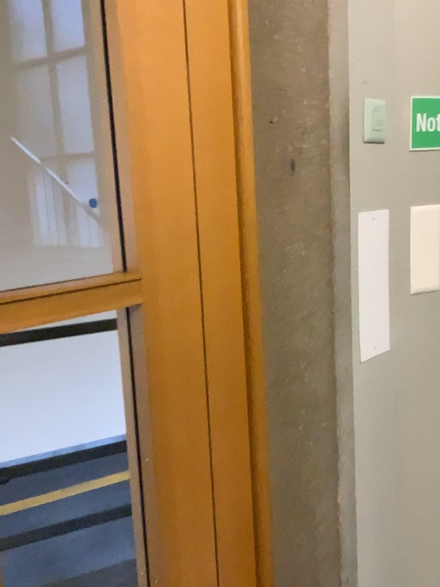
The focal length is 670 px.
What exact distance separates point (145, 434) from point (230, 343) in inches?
10.9

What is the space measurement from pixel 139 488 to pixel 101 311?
1.18 ft

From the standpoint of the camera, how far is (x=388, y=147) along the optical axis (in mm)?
1513

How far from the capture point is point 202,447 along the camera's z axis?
4.48 feet

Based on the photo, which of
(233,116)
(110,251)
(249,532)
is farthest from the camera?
(249,532)

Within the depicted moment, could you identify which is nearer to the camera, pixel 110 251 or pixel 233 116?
pixel 110 251

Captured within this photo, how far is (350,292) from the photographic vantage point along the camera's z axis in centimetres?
137

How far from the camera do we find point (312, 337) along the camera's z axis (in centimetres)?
137

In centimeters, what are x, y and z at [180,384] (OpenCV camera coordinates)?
(-8, 18, 132)

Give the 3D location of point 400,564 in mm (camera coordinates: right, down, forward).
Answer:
(464, 693, 1702)

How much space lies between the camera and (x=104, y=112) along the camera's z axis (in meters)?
1.16

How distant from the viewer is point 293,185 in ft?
4.39

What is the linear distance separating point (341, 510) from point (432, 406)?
424 mm

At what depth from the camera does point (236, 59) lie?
1327 millimetres

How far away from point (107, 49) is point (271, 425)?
2.67 feet

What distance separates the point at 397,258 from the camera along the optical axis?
61.7 inches

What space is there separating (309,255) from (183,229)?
0.85ft

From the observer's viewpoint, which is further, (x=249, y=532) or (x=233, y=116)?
(x=249, y=532)

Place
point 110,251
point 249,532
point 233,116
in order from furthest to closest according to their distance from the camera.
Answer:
point 249,532 > point 233,116 > point 110,251

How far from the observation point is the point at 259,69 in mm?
1326

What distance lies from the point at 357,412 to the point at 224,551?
0.43 metres

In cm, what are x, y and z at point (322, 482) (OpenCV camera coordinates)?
(21, 40, 141)
